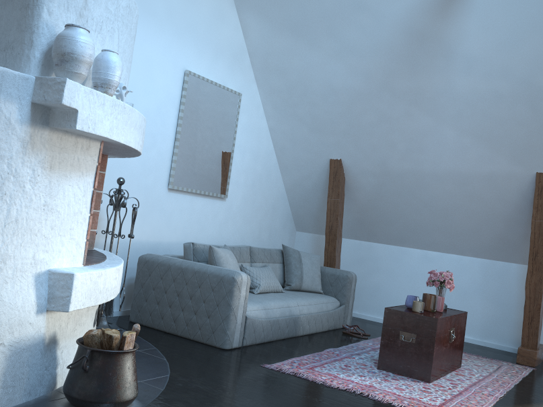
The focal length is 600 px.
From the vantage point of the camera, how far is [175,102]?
5.79 m

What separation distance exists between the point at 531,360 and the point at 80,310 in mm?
4492

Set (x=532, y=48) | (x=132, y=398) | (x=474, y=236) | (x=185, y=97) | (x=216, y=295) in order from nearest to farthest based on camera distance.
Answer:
1. (x=132, y=398)
2. (x=216, y=295)
3. (x=532, y=48)
4. (x=185, y=97)
5. (x=474, y=236)

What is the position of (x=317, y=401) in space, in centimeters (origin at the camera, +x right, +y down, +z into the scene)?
(28, 121, 369)

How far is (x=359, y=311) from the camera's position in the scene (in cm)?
753

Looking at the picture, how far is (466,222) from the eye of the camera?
664 centimetres

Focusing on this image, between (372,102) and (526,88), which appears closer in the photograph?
(526,88)

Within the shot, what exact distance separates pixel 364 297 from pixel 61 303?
506 centimetres

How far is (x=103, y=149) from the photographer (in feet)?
12.7

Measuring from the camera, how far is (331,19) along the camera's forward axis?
5.98 meters

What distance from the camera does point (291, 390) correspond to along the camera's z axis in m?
3.85

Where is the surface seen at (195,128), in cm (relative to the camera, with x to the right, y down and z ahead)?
(-77, -77, 603)

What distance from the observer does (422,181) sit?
21.7 feet

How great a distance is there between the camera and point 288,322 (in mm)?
5482

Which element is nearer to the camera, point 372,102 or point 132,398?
point 132,398

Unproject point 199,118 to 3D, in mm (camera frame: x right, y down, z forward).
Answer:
(-738, -876, 6065)

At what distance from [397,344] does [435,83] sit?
102 inches

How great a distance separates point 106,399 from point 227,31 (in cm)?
444

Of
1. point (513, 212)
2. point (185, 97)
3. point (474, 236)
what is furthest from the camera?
point (474, 236)

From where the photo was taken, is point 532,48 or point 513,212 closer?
point 532,48

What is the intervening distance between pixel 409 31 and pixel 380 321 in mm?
3516

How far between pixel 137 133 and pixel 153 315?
2.04 m

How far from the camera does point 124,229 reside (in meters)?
5.39
